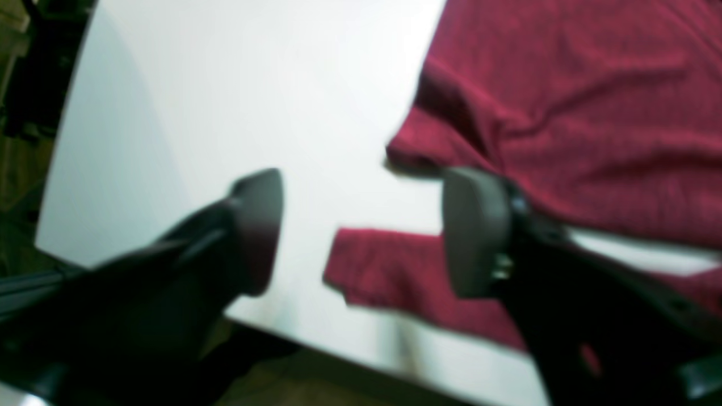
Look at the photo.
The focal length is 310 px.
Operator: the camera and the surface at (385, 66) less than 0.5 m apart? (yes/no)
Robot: yes
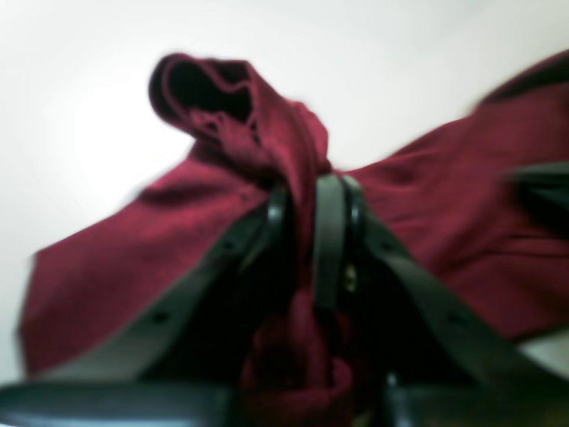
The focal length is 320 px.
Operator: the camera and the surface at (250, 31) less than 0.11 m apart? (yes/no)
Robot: no
